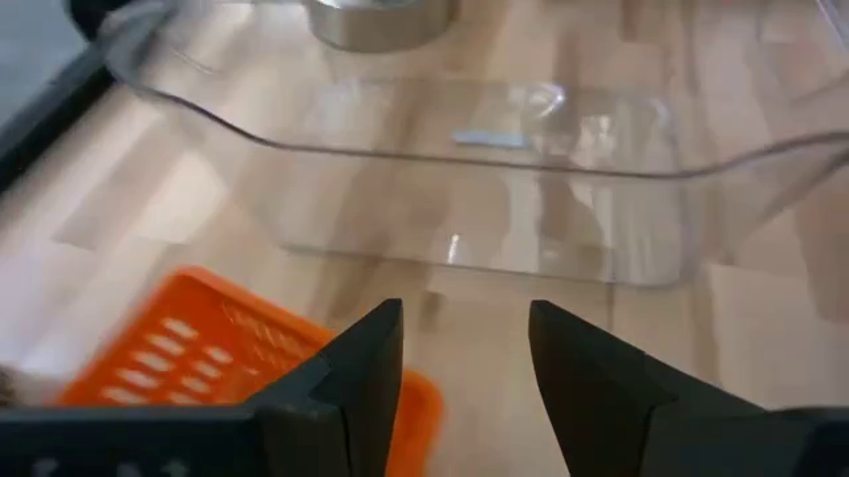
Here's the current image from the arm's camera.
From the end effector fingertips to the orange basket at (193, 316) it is 0.117 m.
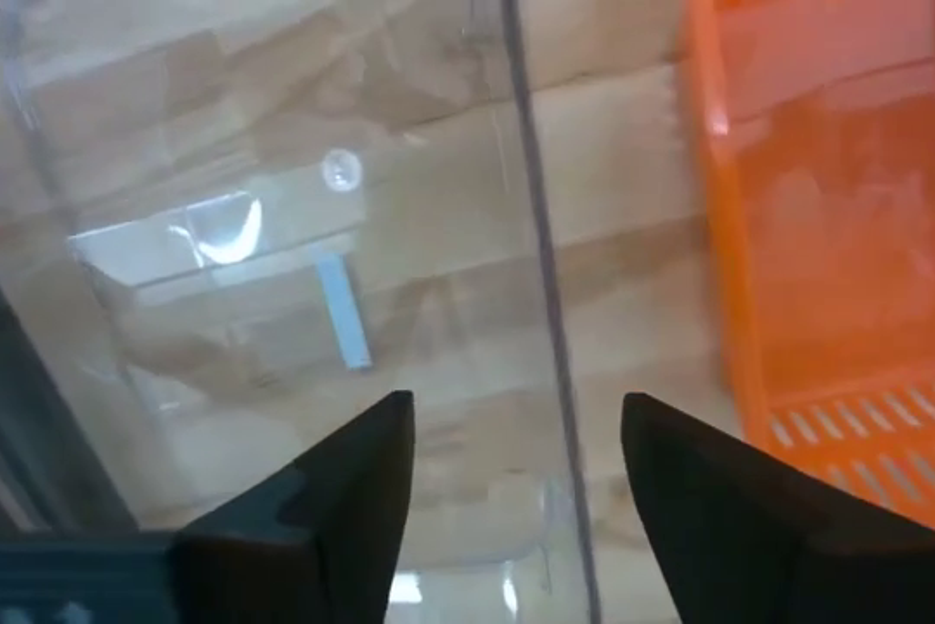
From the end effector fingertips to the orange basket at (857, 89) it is 0.144 m.
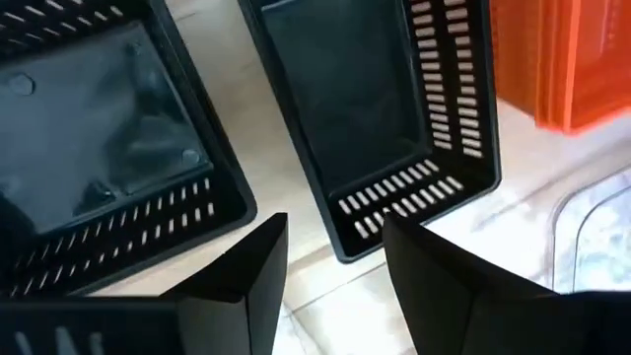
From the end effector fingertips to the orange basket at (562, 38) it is 0.152 m.
